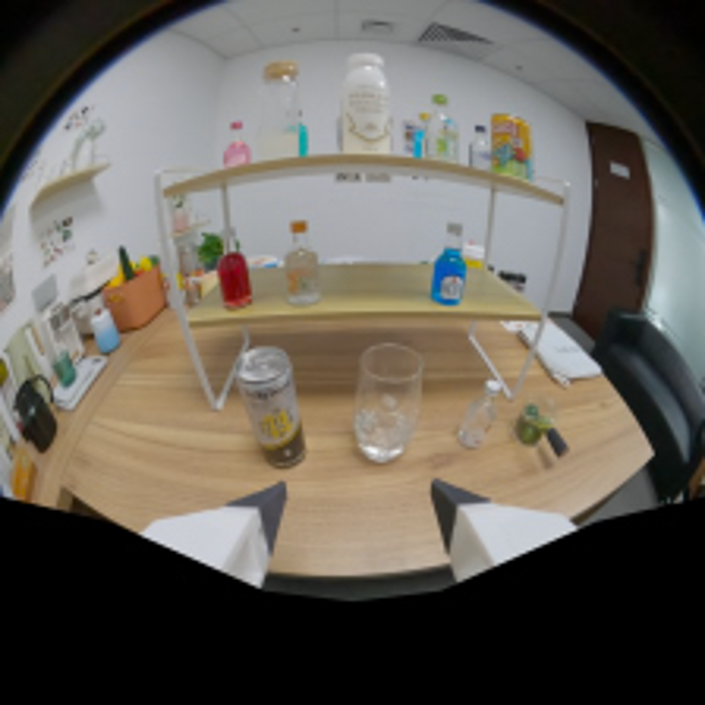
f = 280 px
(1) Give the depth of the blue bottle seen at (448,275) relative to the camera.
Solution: 29.6 cm
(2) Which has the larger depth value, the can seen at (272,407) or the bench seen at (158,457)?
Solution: The bench
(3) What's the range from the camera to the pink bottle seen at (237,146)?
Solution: 27.6 cm
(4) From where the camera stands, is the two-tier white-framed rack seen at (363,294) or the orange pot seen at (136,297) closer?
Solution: The two-tier white-framed rack
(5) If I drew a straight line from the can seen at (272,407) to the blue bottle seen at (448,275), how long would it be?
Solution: 23.9 cm
